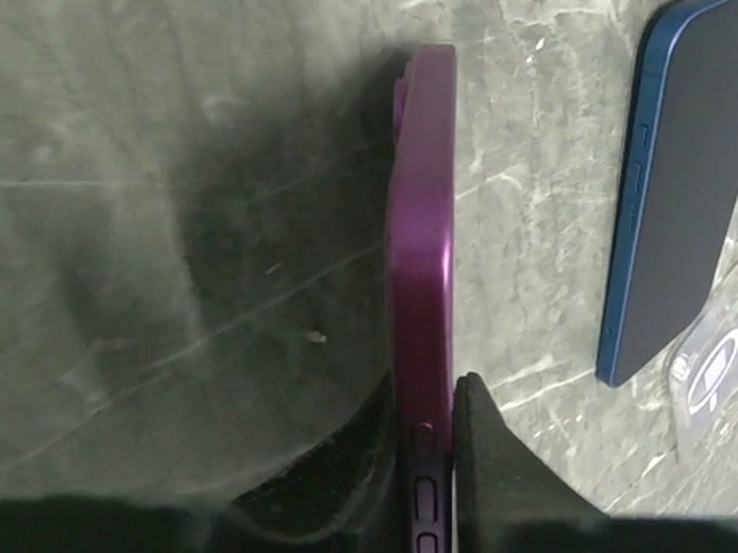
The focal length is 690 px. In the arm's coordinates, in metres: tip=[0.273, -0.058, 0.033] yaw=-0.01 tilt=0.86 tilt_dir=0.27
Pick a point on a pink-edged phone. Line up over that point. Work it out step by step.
Pink-edged phone: at (420, 218)
Where the gripper would land: (371, 336)
Error right in the image ≈ -0.027 m (measured parallel to the ground, though from here the point appears right of the landing spot)
Error up in the image ≈ 0.064 m
Image right, in the arm's axes = (cos(yaw), sin(yaw)) = (cos(-0.01), sin(-0.01)) = (1.000, -0.010)
Image up, in the arm's axes = (-sin(yaw), cos(yaw)) = (0.010, 1.000)
Move = error right × image right + error up × image up = -0.027 × (1.000, -0.010) + 0.064 × (0.010, 1.000) = (-0.026, 0.064) m
New position = tip + move = (0.273, -0.058) + (-0.026, 0.064) = (0.247, 0.006) m
Length of the move = √((-0.026)² + 0.064²) = 0.069 m
Lined up already (within 0.02 m)? 0.069 ≥ 0.02, so no
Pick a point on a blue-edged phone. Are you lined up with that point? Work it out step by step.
Blue-edged phone: at (711, 37)
Where the gripper would land: (371, 336)
Error right in the image ≈ 0.120 m
Error up in the image ≈ 0.044 m
Image right, in the arm's axes = (cos(yaw), sin(yaw)) = (cos(-0.01), sin(-0.01)) = (1.000, -0.010)
Image up, in the arm's axes = (-sin(yaw), cos(yaw)) = (0.010, 1.000)
Move = error right × image right + error up × image up = 0.120 × (1.000, -0.010) + 0.044 × (0.010, 1.000) = (0.120, 0.043) m
New position = tip + move = (0.273, -0.058) + (0.120, 0.043) = (0.393, -0.015) m
Length of the move = √(0.120² + 0.043²) = 0.127 m
Lined up (within 0.02 m)? 0.127 ≥ 0.02, so no
